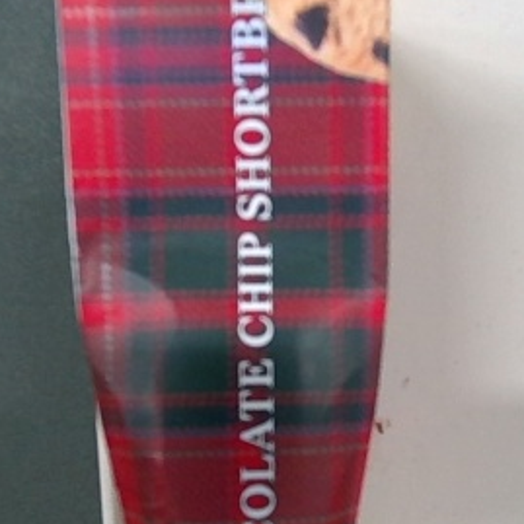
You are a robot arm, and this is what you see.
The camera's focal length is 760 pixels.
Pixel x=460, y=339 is 0.000 m above the table.
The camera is 0.192 m above the table.
